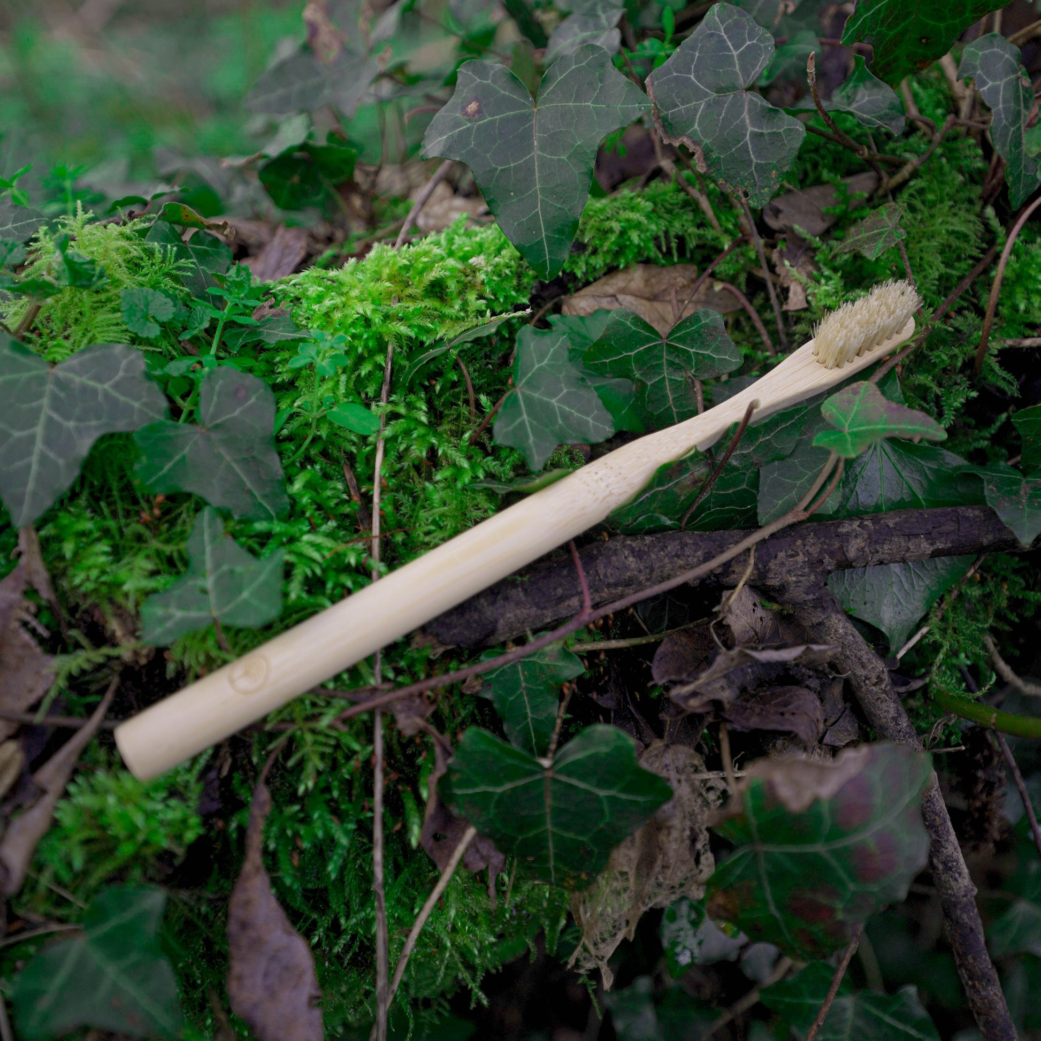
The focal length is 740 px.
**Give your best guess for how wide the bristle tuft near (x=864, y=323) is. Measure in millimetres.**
About 11 mm, judging by the image.

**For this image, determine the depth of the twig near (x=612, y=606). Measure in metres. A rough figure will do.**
Estimated at 0.15 m.

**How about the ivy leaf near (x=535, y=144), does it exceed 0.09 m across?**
No.

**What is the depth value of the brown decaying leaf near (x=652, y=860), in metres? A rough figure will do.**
0.15 m.

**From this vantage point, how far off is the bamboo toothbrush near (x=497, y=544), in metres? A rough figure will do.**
Approximately 0.14 m.

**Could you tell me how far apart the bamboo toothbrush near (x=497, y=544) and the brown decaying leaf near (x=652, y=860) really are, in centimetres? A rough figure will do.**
Just about 7 cm.

